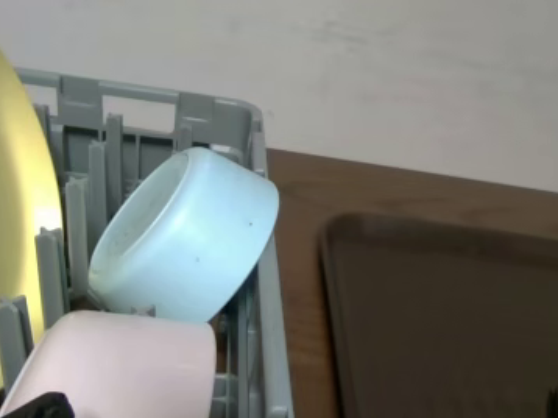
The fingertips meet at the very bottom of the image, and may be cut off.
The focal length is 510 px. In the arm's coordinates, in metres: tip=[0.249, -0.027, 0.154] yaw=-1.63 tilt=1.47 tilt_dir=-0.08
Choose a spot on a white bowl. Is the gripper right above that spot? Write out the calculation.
White bowl: pixel (183, 242)
Going straight down, the gripper lands: below the image
Error right in the image: about -0.044 m
Error up in the image: about 0.137 m
Image right, in the arm's axes = (cos(yaw), sin(yaw)) = (cos(-1.63), sin(-1.63)) = (-0.059, -0.998)
Image up, in the arm's axes = (-sin(yaw), cos(yaw)) = (0.998, -0.059)
Move = error right * image right + error up * image up = -0.044 * (-0.059, -0.998) + 0.137 * (0.998, -0.059) = (0.139, 0.036) m
New position = tip + move = (0.249, -0.027) + (0.139, 0.036) = (0.388, 0.009) m
Length of the move = sqrt(0.139^2 + 0.036^2) = 0.144 m
Lined up (within 0.02 m)? 0.144 >= 0.02, so no
